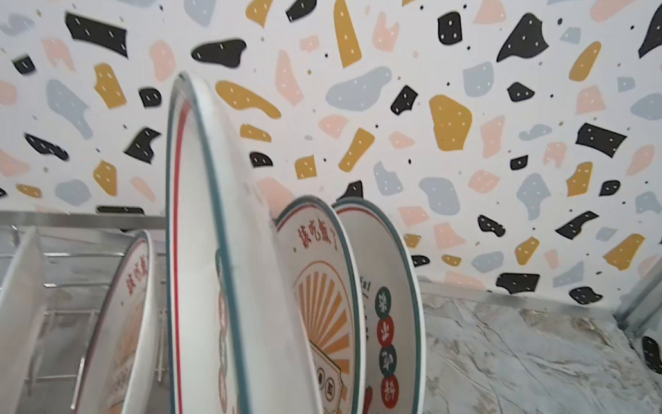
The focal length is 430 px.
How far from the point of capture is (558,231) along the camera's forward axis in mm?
531

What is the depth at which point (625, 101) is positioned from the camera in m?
0.44

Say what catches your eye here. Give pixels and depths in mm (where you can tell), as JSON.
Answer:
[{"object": "red-character plate", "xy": [231, 361]}, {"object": "dish rack", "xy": [58, 218], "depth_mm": 490}]

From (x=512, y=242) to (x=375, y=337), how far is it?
357 mm

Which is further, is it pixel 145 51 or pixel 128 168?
pixel 128 168

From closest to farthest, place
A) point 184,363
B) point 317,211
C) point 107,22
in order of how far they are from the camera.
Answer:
point 184,363 → point 317,211 → point 107,22

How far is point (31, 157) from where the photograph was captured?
1.497ft

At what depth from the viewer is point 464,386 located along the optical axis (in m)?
0.43

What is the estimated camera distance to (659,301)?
1.831 feet

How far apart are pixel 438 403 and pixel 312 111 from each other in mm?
294

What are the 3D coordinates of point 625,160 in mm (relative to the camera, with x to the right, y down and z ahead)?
(316, -45, 479)

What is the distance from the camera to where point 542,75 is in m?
0.43

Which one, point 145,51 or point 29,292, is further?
point 145,51

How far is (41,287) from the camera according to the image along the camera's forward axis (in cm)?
24.0

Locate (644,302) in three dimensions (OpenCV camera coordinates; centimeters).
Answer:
(40.8, 11.8, 56.8)

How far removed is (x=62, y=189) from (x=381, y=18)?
0.38 meters

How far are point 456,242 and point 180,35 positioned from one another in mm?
371

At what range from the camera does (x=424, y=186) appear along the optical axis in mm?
492
